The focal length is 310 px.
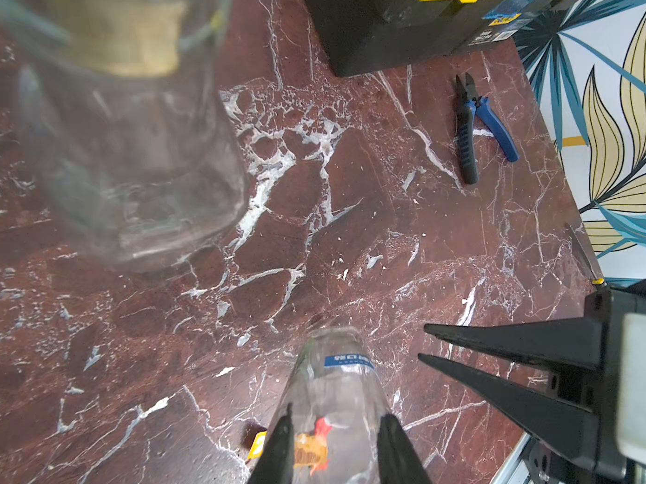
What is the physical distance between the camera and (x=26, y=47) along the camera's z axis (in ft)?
0.790

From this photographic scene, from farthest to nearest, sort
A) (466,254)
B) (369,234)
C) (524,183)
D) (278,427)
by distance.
(524,183), (466,254), (369,234), (278,427)

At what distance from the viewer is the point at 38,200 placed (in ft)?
0.768

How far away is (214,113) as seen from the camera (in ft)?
0.974

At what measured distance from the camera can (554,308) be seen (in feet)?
1.593

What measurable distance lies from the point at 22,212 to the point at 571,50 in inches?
29.79

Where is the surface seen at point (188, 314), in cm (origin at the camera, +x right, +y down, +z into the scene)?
(-11.1, 5.7, 26.3)

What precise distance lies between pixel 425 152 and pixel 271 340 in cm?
29.4

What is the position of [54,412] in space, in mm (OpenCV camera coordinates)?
(-183, 110, 219)

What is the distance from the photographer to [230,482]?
257 mm

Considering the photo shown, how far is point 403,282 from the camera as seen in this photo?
36.4 cm

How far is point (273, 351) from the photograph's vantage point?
0.288 metres

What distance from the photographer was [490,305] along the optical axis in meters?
0.422

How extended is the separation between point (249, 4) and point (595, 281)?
679 mm

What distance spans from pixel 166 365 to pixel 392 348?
22.3cm

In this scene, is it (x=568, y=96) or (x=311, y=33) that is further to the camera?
(x=568, y=96)

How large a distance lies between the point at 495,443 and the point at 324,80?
472 mm

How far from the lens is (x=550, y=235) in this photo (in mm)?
510

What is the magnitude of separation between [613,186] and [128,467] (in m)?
0.779

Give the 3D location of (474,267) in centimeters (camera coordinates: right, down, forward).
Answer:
(20.8, 3.4, 41.9)

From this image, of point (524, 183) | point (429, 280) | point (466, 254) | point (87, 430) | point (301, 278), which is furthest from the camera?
point (524, 183)

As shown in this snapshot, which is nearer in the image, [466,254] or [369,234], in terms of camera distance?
[369,234]

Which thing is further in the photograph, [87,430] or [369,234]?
[369,234]
